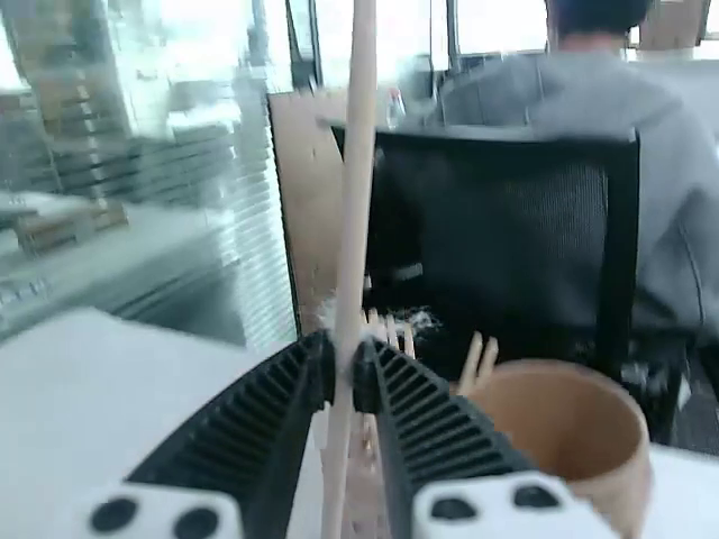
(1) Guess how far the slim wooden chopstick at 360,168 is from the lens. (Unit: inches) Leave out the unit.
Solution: 5
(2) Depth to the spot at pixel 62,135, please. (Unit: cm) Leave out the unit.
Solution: 77
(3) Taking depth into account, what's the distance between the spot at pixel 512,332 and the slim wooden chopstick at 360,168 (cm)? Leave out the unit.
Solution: 73
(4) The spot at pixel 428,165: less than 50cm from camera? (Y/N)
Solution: N
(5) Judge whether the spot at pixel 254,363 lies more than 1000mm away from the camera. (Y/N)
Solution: N
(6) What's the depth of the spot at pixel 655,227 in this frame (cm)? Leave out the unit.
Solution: 71
